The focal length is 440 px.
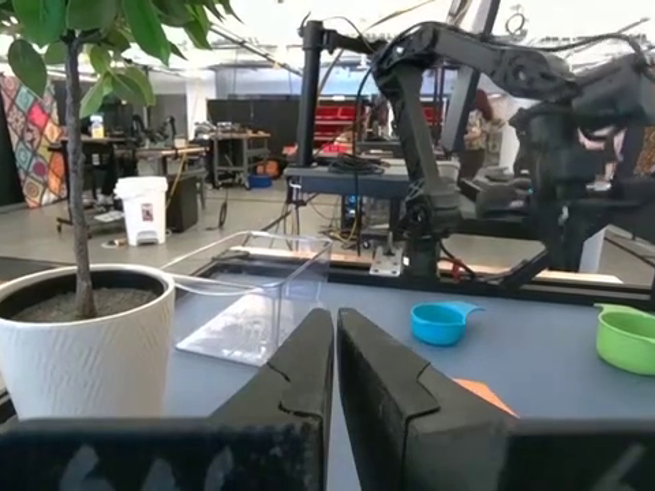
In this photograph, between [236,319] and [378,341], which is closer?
[378,341]

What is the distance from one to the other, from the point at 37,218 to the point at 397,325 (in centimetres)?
518.6

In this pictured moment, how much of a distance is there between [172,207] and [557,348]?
424.8cm

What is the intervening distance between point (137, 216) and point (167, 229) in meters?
0.480

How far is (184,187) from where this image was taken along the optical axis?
4466 millimetres

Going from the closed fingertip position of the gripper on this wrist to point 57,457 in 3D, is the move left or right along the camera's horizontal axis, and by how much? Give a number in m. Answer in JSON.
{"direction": "left", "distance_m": 0.024}

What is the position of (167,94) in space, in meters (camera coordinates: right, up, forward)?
(-1.929, 1.812, 5.182)

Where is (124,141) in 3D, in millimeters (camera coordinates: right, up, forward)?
(-2054, 1059, 4334)

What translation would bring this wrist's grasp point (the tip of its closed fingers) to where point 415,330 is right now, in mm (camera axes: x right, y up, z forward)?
(108, -88, 458)

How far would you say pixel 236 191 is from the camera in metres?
5.874

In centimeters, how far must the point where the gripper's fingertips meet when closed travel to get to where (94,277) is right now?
33.1

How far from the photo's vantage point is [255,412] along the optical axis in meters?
0.058

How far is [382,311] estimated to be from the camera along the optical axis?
25.83 inches

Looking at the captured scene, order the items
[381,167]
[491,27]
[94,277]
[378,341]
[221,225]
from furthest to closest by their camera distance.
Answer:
[221,225] > [381,167] > [491,27] > [94,277] > [378,341]

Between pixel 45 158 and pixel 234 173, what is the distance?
225.0cm

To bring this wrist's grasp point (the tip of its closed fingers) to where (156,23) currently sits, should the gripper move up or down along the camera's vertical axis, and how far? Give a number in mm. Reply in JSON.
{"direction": "up", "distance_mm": 140}

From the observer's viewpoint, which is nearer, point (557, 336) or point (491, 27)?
point (557, 336)

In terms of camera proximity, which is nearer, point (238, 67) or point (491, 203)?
point (491, 203)

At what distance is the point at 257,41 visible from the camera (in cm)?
480.1

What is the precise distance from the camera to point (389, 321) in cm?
62.6

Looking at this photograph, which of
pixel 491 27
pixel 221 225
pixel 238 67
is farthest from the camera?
pixel 238 67

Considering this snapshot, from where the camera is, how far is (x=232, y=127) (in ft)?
17.662

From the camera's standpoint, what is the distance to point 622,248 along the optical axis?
3922mm

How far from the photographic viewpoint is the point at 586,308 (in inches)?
27.14

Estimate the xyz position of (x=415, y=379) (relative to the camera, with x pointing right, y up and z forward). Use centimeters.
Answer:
(1.4, -2.1, 7.0)

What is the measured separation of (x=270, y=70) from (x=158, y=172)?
188.8 centimetres

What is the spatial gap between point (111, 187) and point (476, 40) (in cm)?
459.1
